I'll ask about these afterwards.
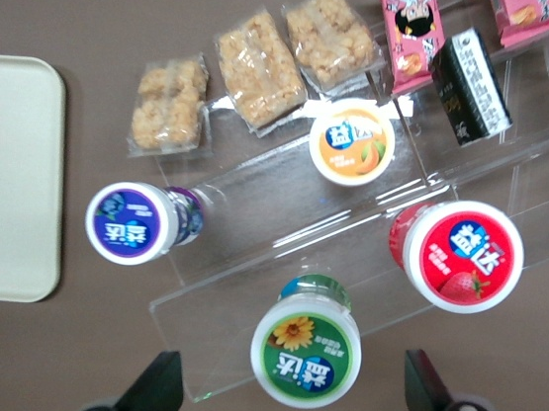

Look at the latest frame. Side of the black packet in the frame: right.
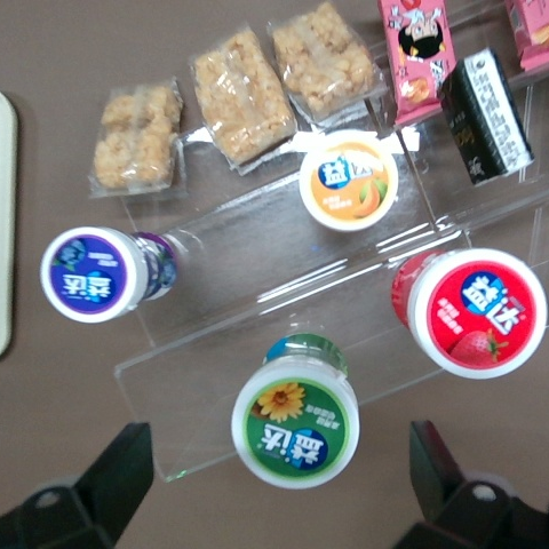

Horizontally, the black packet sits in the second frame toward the right.
